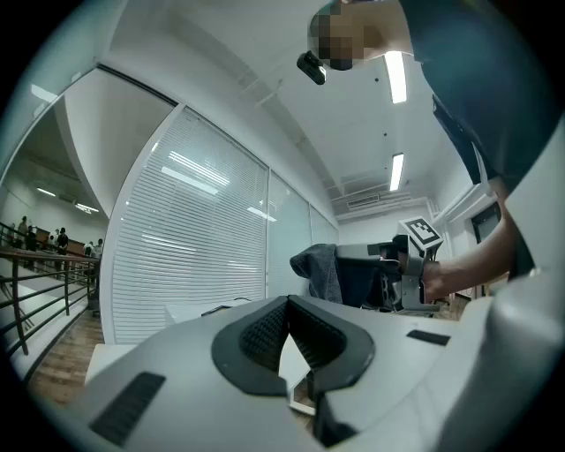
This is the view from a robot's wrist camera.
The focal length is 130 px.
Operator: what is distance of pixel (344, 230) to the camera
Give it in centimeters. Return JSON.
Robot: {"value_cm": 326.0}
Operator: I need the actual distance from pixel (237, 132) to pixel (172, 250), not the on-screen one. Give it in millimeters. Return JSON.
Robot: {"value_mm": 1181}
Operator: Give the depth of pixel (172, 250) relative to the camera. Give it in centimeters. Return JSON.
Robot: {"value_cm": 61.1}
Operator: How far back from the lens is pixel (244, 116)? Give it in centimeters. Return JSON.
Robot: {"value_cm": 122.8}
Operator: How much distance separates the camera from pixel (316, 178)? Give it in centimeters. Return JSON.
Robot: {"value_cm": 269.7}
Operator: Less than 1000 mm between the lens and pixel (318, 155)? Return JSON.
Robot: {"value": false}
